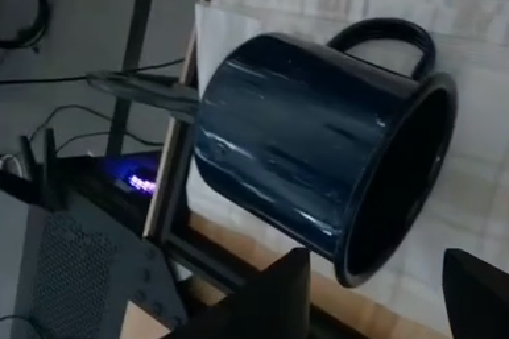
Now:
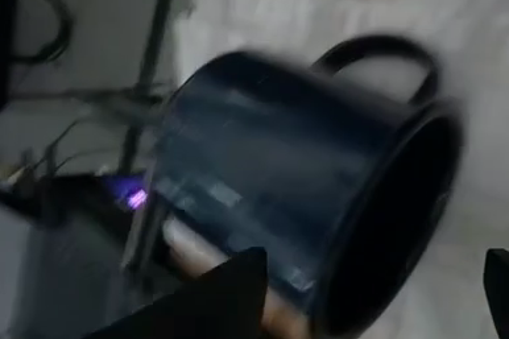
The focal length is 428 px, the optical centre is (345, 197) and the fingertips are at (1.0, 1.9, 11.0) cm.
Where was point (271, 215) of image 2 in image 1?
[301, 176]
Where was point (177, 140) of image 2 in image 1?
[216, 114]
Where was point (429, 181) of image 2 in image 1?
[428, 145]
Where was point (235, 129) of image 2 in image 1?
[268, 103]
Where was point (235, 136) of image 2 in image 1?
[268, 109]
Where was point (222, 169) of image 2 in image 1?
[258, 137]
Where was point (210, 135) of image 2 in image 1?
[247, 108]
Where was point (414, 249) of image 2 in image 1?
[416, 202]
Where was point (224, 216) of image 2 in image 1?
[260, 179]
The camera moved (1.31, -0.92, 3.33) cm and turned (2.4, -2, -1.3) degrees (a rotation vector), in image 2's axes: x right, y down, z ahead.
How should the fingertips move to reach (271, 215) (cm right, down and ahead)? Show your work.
Match in image 1: (301, 176)
Lens distortion: small
With the camera's turn undone = (301, 176) rotated by (-2.4, 2, 1.3) degrees = (316, 193)
Shift in x = 316 − 271 = 45 px
Pixels from centre = 316 − 345 = -29 px
Depth = (focal length × move right − pixels from centre × move ahead) ÷ shift = (428 × 1.31 − (-29) × 3.33) ÷ 45 = (560.68 − (-96.57)) ÷ 45 = 657.25 ÷ 45 = 14.6 cm
Right of the camera = (x − centre x) × depth ÷ focal length = (271 − 345) × 14.6 ÷ 428 = -2.5 cm
Down from the camera = (y − centre y) × depth ÷ focal length = (215 − 197) × 14.6 ÷ 428 = 0.6 cm
From the fingertips = (right, down, depth) − fingertips = (-2.5, 0.6, 14.6) − (1.0, 1.9, 11.0) = (-3.5, -1.3, 3.6) cm
Is that point where the fingertips would close? no
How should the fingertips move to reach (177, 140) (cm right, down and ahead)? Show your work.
Match in image 1: (216, 114)
Lens distortion: small
With the camera's turn undone = (216, 114) rotated by (-2.4, 2, 1.3) degrees = (235, 130)
Shift in x = 235 − 177 = 58 px
Pixels from centre = 235 − 345 = -110 px
Depth = (focal length × move right − pixels from centre × move ahead) ÷ shift = (428 × 1.31 − (-110) × 3.33) ÷ 58 = (560.68 − (-366.3)) ÷ 58 = 926.98 ÷ 58 = 16.0 cm
Right of the camera = (x − centre x) × depth ÷ focal length = (177 − 345) × 16.0 ÷ 428 = -6.3 cm
Down from the camera = (y − centre y) × depth ÷ focal length = (140 − 197) × 16.0 ÷ 428 = -2.1 cm
From the fingertips = (right, down, depth) − fingertips = (-6.3, -2.1, 16.0) − (1.0, 1.9, 11.0) = (-7.3, -4.0, 5.0) cm
Is that point where the fingertips would close? no
